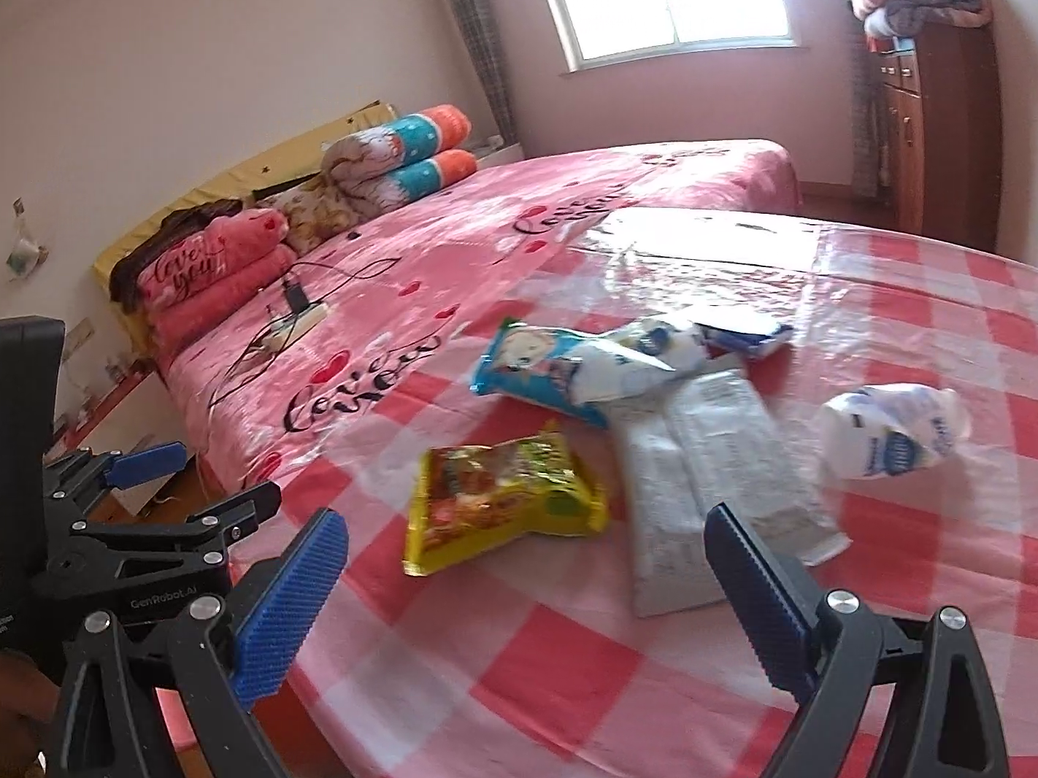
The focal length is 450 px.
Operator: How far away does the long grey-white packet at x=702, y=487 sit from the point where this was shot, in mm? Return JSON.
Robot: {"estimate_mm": 188}
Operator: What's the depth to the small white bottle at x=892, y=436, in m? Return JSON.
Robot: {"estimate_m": 0.159}
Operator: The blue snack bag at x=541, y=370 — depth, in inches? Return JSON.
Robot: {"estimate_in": 11.1}
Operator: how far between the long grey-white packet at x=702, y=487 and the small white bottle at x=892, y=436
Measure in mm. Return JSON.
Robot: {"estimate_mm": 99}
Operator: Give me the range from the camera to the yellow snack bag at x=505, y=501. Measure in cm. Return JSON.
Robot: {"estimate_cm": 21.1}
